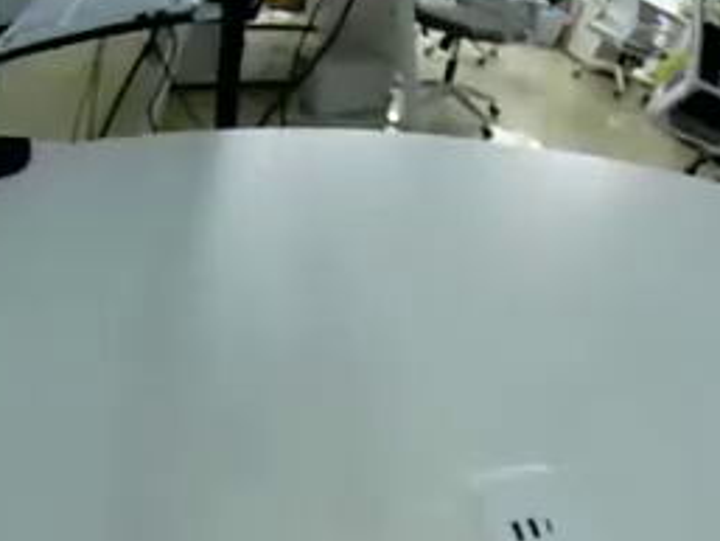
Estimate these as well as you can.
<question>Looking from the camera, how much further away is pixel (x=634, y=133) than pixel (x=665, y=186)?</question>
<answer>249.1 centimeters</answer>
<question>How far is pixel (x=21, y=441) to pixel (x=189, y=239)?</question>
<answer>21.1 centimeters</answer>
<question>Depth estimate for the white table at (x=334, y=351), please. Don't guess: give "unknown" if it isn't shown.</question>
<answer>38.2 centimeters</answer>
